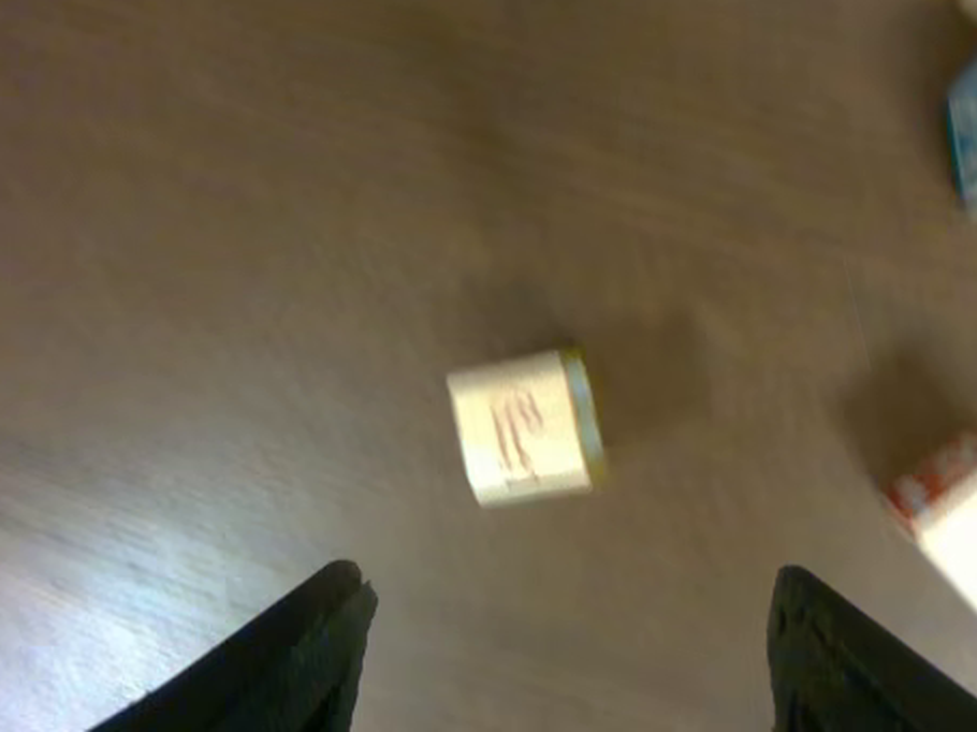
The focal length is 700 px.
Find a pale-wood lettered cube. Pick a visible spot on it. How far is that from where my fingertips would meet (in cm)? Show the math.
Where the fingertips would meet: pixel (561, 599), depth ≈ 9.5 cm
Pale-wood lettered cube: pixel (522, 400), depth ≈ 17.5 cm
Ahead = object depth - fingertip depth = 17.5 - 9.5 = 8.0 cm
Right of the fingertips ≈ -1.0 cm
Down from the fingertips ≈ -2.1 cm
Distance = √(ahead² + right² + down²) = √(8.0² + (-1.0)² + (-2.1)²) = 8.3 cm
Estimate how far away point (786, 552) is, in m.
0.192
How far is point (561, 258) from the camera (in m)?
0.204
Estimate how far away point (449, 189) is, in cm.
21.1
